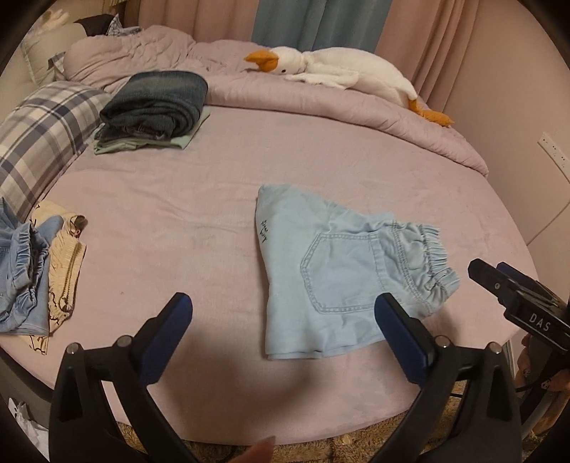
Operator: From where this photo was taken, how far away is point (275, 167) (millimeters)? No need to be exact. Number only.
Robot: 383
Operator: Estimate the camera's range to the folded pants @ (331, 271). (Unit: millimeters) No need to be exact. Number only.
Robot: 247
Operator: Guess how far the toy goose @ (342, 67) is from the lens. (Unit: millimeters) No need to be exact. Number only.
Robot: 624
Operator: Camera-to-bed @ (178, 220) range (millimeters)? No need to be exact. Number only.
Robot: 273
